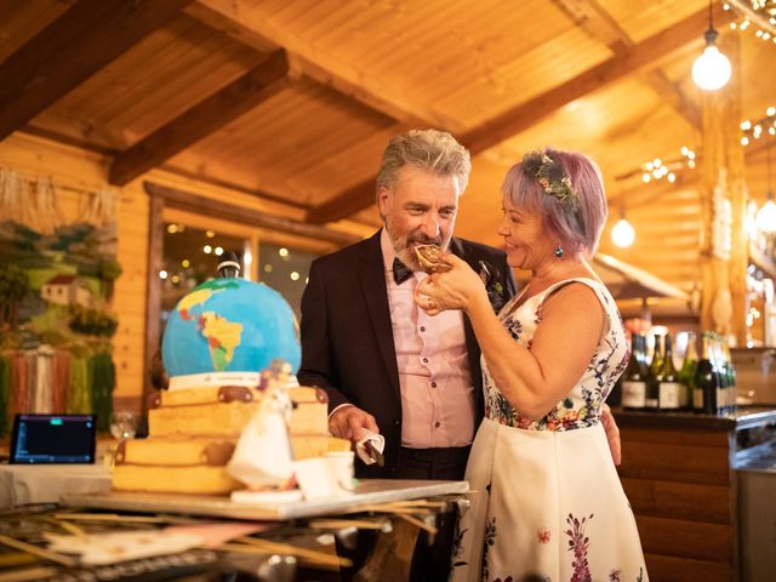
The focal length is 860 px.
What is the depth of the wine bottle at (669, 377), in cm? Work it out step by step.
Edge pixels: (667, 334), (671, 410)
Real size ≈ 38.5 cm
Size in pixels = √((671 - 667)² + (410 - 334)²) = 76 px
Depth = focal length · real size / size in pixels = 860 · 38.5 / 76 = 435.7 cm
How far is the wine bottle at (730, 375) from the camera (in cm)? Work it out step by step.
Edge pixels: (730, 348), (731, 409)
Real size ≈ 34.7 cm
Size in pixels = √((731 - 730)² + (409 - 348)²) = 61 px
Depth = focal length · real size / size in pixels = 860 · 34.7 / 61 = 489.2 cm
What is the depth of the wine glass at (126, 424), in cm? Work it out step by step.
Edge pixels: (124, 410), (124, 440)
Real size ≈ 14.9 cm
Size in pixels = 440 - 410 = 30 px
Depth = focal length · real size / size in pixels = 860 · 14.9 / 30 = 427.1 cm
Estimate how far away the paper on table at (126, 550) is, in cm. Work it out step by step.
Edge pixels: (49, 549), (204, 542)
Real size ≈ 17.3 cm
Size in pixels = √((204 - 49)² + (549 - 542)²) = 155 px
Depth = focal length · real size / size in pixels = 860 · 17.3 / 155 = 96.0 cm
